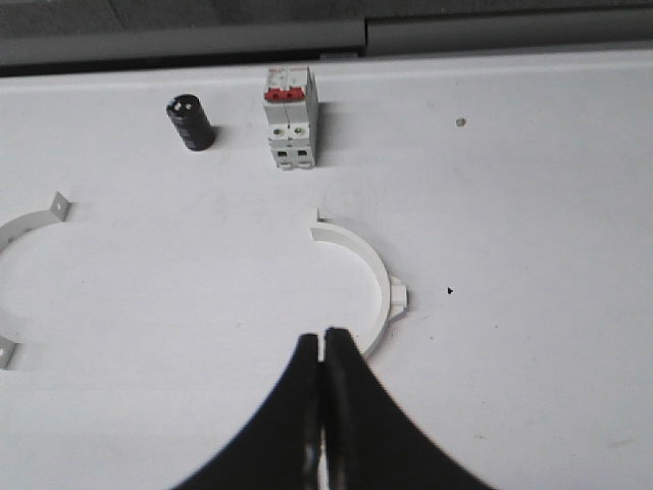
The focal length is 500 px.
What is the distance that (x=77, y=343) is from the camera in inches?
15.36

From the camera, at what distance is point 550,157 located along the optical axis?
0.43 meters

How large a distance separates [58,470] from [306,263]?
8.79 inches

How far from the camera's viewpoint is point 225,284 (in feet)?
1.32

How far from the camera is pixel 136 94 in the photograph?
521 millimetres

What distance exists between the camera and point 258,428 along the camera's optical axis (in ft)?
0.25

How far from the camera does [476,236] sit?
1.306 ft

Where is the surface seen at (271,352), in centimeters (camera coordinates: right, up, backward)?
(-3.8, -8.8, -37.0)

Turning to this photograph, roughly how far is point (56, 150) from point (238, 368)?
0.29m

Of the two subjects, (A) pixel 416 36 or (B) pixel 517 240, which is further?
(A) pixel 416 36

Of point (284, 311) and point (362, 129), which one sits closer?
point (284, 311)

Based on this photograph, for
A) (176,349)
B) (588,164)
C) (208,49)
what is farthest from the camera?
(208,49)

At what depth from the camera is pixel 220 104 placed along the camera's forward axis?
50.0 cm

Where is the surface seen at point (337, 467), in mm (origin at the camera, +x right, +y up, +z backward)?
(2, -38, -83)

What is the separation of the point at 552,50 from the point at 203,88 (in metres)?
0.34

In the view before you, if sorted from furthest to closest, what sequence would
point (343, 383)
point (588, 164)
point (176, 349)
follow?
1. point (588, 164)
2. point (176, 349)
3. point (343, 383)

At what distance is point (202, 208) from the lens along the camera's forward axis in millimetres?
440

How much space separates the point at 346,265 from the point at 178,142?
0.21 metres

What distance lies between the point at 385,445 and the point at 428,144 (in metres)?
0.40

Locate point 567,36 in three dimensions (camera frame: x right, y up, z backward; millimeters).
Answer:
(234, 188, -484)

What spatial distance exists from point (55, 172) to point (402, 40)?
35.8 centimetres

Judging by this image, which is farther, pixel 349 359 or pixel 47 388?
pixel 47 388

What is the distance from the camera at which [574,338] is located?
0.35 meters
